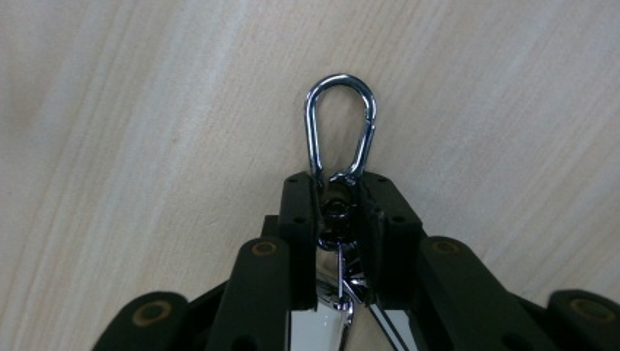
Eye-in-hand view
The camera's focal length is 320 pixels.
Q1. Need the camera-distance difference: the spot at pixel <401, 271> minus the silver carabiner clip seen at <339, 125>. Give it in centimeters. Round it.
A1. about -3 cm

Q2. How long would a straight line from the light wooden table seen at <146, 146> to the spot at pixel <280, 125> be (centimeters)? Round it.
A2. about 5 cm

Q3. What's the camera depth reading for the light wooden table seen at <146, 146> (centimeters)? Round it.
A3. about 11 cm

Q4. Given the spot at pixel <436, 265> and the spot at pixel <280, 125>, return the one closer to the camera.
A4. the spot at pixel <436, 265>

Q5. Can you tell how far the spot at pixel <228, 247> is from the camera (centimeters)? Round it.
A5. about 12 cm

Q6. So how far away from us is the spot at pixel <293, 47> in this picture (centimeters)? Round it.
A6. about 10 cm

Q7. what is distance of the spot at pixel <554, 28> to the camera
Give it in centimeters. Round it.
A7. about 9 cm

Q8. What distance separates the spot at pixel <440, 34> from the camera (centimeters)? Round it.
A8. about 9 cm

